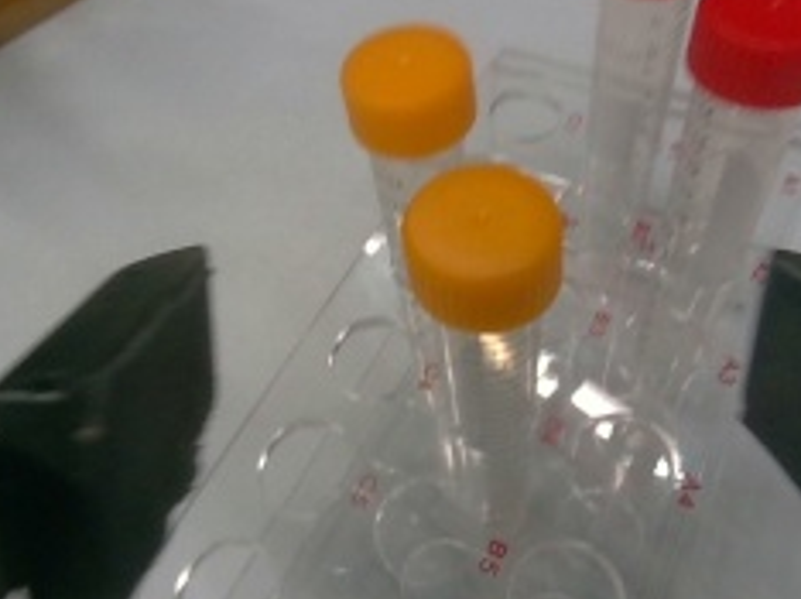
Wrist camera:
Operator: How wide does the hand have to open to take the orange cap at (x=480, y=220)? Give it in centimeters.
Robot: About 1.9cm.
